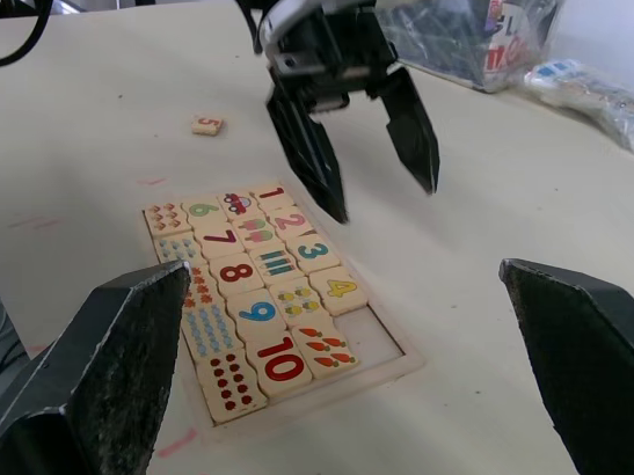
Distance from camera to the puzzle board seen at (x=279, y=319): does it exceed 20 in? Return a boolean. false
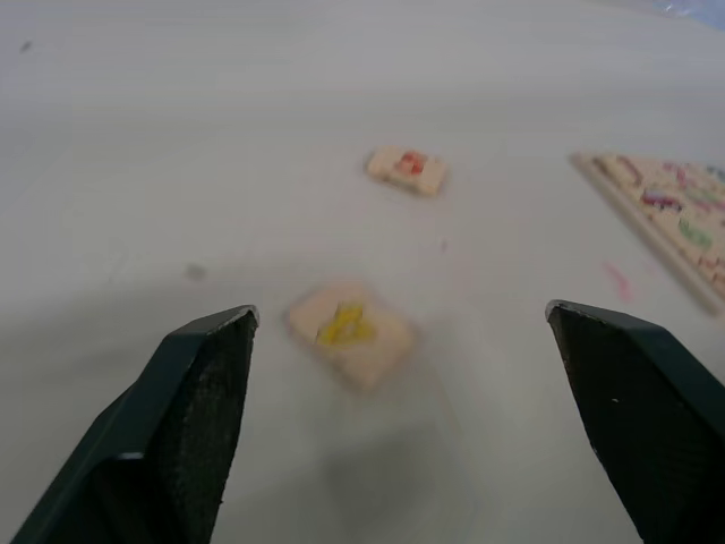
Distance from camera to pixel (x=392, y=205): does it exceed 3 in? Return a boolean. true
